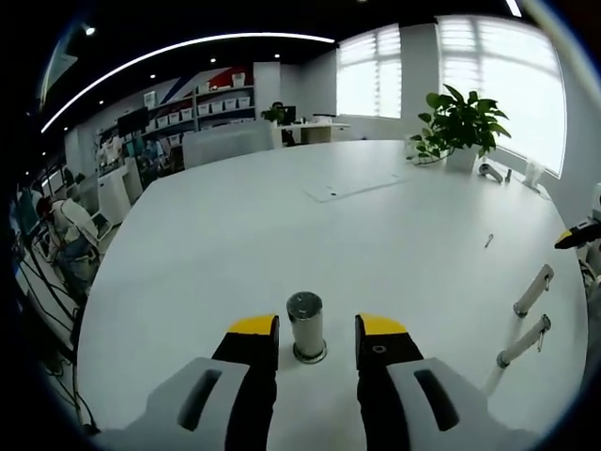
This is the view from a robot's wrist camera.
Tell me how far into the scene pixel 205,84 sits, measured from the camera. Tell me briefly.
About 121.2in.

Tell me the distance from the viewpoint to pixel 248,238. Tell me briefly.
Estimated at 10.5in.

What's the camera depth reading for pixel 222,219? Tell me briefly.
Depth: 12.3in.

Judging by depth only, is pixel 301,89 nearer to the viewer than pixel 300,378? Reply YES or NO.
NO

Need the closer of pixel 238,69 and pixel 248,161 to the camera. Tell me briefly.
Pixel 248,161 is closest.

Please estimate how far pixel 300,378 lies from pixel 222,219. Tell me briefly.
Around 10.8in, point to point.

